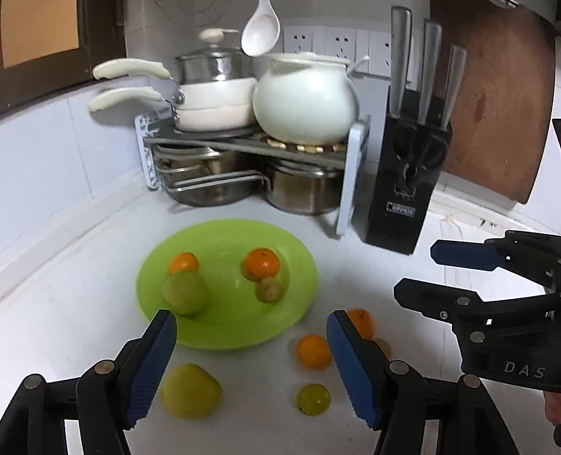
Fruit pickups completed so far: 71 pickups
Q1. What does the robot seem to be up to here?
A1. It seems to be sorting or moving fruit on and around a green plate.

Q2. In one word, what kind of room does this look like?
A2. Kitchen

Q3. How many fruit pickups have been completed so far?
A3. 71 pickups

Q4. Tell me the distance from the viewpoint to the orange at 313,351. (Unit: inches) No need to be exact.
A4. 9in.

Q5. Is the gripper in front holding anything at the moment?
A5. No, its two dark fingers are open and don't appear to hold anything.

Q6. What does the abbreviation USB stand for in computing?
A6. Universal Serial Bus

